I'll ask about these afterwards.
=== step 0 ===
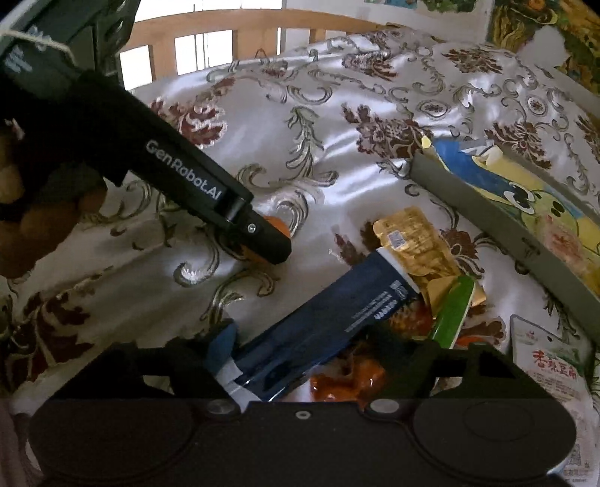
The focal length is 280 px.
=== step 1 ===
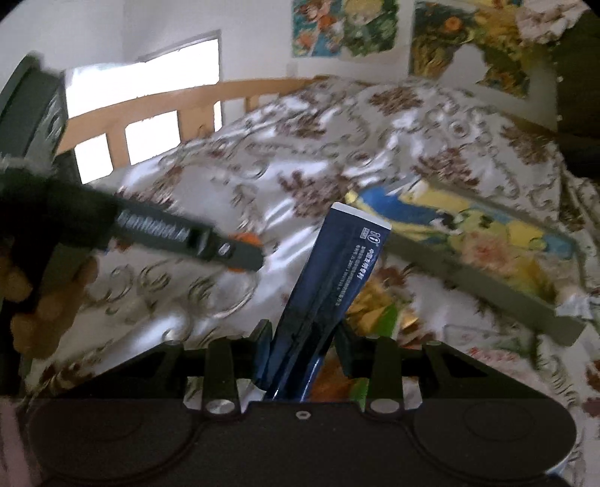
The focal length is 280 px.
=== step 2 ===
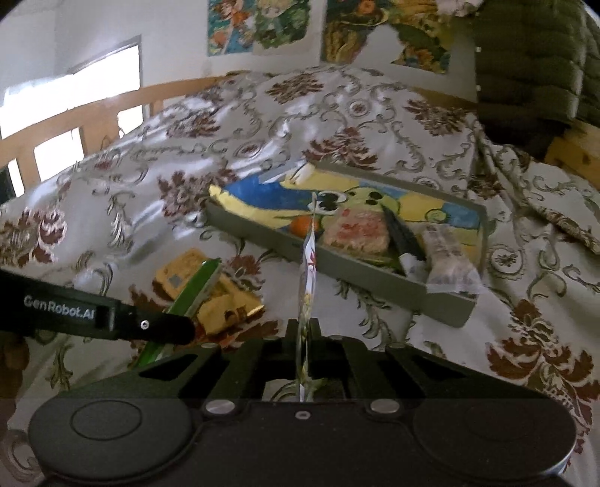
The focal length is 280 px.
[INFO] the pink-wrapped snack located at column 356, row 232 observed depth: 0.326 m
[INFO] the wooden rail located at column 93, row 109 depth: 0.461 m
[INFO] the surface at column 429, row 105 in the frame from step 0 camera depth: 0.454 m
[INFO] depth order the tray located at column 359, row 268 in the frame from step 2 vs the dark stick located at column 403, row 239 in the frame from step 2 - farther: the dark stick
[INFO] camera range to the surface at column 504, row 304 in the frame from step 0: 0.199 m
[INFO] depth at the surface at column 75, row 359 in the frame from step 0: 0.121 m
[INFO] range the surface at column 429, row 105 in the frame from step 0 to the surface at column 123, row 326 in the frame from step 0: 0.588 m
